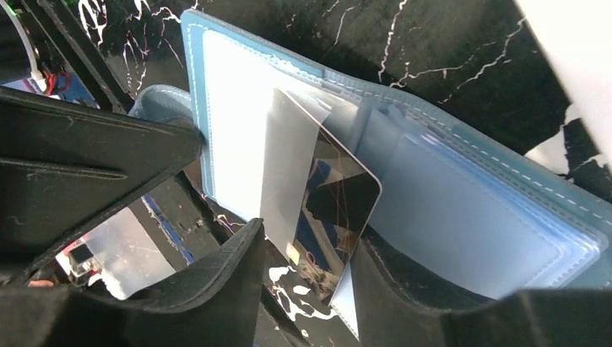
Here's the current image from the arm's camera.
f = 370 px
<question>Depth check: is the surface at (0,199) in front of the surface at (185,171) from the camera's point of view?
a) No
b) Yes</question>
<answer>b</answer>
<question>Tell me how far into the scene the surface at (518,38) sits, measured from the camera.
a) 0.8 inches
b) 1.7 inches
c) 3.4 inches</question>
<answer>c</answer>
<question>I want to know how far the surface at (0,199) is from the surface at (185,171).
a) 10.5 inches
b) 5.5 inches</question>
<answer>b</answer>
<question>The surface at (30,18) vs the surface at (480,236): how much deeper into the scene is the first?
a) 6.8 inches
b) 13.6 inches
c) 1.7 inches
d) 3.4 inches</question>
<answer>a</answer>
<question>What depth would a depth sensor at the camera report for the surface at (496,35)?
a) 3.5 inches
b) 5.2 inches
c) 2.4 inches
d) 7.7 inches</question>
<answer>a</answer>
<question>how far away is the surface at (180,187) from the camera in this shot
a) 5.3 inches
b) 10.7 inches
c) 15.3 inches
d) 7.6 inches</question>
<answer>b</answer>
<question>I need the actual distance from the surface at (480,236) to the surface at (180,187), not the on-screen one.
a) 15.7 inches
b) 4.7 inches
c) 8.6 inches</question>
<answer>c</answer>
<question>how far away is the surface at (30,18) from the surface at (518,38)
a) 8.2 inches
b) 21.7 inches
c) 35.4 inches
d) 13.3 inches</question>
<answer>d</answer>
